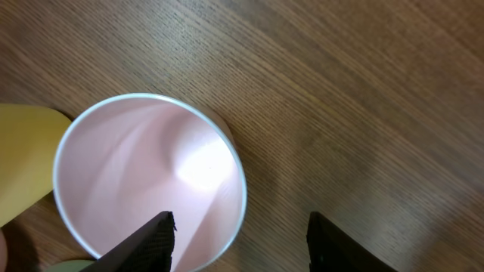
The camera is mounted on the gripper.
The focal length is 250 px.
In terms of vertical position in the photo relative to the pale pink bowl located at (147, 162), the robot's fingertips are further down.
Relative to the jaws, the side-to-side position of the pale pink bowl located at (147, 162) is 6.5 cm left.
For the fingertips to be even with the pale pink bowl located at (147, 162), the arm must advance 7.4 cm.
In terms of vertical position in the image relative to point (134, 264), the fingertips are further up.
